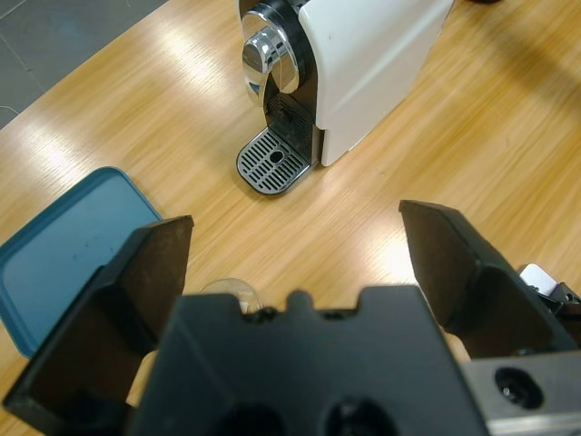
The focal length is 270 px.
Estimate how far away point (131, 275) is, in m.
0.078
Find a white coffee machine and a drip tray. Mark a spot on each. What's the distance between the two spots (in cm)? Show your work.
White coffee machine: at (329, 65), depth ~ 20.5 cm
Drip tray: at (267, 163), depth ~ 35.8 cm
Gap across the image ~ 7.2 cm
Depth gap = 35.8 - 20.5 = 15.3 cm
Total distance = sqrt(gap across the image**2 + depth gap**2) = sqrt(7.2**2 + 15.3**2) = 16.9 cm
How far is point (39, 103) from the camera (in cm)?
41.5
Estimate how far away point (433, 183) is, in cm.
37.0
